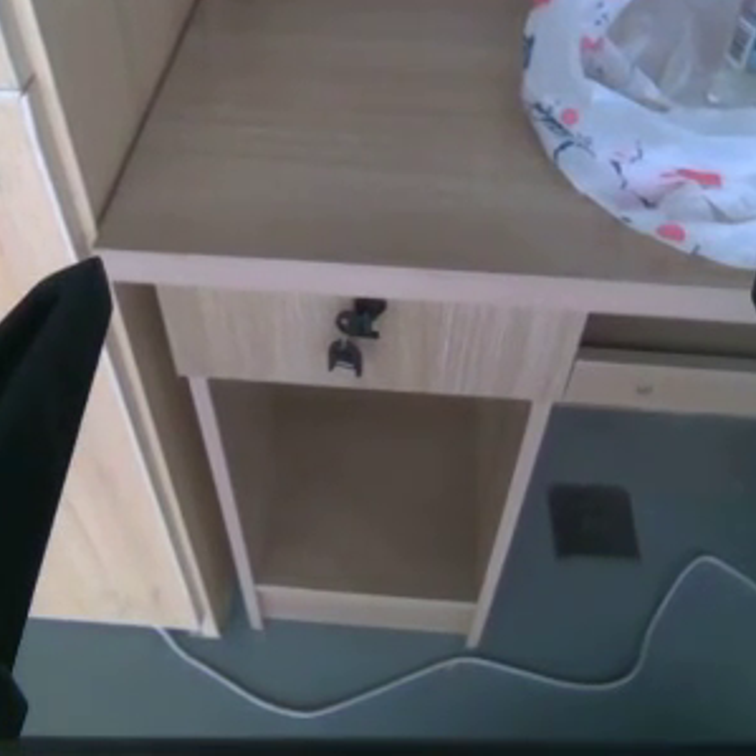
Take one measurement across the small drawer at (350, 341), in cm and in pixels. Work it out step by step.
Physical span ≈ 28.6 cm
Endpoints: (167, 329), (571, 357)
Span in the image = √((571 − 167)² + (357 − 329)²) = 405 px
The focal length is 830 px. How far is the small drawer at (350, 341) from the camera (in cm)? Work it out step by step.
Depth = focal length × physical span ÷ span in the image = 830 × 28.6 ÷ 405 = 58.6 cm
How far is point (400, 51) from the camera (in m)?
0.661
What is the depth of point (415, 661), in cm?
101.7
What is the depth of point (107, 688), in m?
0.988
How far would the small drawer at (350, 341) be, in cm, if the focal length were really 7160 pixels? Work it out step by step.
Depth = focal length × physical span ÷ span in the image = 7160 × 28.6 ÷ 405 = 505.6 cm
